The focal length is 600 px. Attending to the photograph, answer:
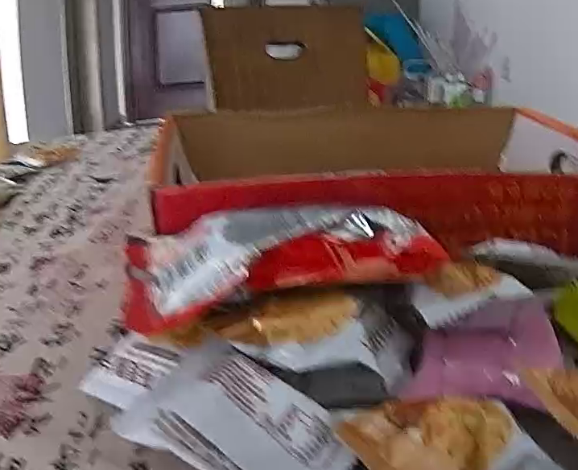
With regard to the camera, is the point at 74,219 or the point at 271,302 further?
the point at 74,219

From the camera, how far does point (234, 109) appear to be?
1.324 meters

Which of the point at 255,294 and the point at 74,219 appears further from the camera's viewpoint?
the point at 74,219

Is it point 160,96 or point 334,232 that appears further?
point 160,96

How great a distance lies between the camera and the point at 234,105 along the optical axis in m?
1.322

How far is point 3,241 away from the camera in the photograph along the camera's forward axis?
0.450 m

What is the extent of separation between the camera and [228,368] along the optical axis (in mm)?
228

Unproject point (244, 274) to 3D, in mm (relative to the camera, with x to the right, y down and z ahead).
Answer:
(-17, 15, 231)

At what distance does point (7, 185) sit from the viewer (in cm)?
54.2

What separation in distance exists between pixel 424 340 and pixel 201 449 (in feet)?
0.354

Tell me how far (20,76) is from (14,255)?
2624mm

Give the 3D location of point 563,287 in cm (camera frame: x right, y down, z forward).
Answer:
(13.9, 2.4, 28.5)

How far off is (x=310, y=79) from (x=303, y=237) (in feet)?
3.915

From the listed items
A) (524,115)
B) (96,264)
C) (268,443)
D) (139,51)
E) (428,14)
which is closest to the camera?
(268,443)

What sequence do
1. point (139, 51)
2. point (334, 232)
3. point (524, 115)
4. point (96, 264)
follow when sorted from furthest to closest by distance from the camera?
point (139, 51)
point (524, 115)
point (96, 264)
point (334, 232)

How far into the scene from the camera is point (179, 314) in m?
0.226

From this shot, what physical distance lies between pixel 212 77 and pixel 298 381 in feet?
3.727

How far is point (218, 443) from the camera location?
20.3 centimetres

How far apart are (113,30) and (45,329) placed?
15.441ft

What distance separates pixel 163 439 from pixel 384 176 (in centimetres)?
17.6

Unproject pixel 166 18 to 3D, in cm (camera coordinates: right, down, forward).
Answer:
(-103.4, -181.9, 471.5)

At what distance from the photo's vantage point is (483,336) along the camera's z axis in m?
0.253

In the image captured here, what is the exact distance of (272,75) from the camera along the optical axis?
4.417ft
